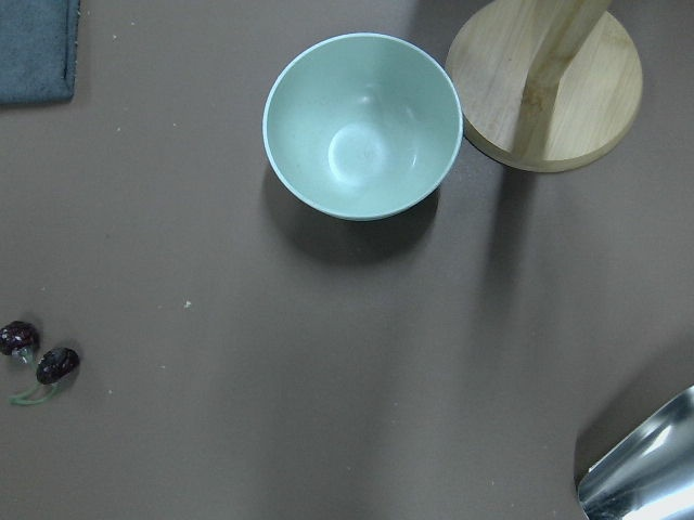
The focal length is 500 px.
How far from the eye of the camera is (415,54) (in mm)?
344

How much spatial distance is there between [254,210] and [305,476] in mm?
197

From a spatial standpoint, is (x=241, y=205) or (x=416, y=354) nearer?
(x=416, y=354)

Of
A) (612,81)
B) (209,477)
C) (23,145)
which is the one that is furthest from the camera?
(23,145)

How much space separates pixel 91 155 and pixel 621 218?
41.2cm

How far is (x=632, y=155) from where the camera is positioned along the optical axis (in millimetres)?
377

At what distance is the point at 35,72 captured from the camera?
40.8cm

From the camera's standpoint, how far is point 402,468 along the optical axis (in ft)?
1.133

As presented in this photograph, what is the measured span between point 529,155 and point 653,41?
144 millimetres

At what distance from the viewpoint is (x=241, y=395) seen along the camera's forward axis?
0.361 metres

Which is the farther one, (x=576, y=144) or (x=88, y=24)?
(x=88, y=24)

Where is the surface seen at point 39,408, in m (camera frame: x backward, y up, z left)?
(-0.367, -0.111, 0.227)

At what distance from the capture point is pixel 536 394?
13.74 inches

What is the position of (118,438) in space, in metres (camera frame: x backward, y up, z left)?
(-0.360, -0.129, 0.165)

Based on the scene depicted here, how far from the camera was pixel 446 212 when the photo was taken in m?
0.377

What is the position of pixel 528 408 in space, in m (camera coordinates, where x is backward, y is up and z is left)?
(-0.348, -0.105, -0.125)

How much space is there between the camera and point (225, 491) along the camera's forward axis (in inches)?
13.74

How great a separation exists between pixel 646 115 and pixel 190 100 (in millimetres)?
358

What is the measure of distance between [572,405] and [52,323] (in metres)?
0.383

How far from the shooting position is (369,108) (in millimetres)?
381

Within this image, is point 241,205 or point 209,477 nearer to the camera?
point 209,477

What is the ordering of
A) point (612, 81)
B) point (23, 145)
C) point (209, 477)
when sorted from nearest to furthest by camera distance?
point (209, 477) → point (612, 81) → point (23, 145)

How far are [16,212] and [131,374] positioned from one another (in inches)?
6.41
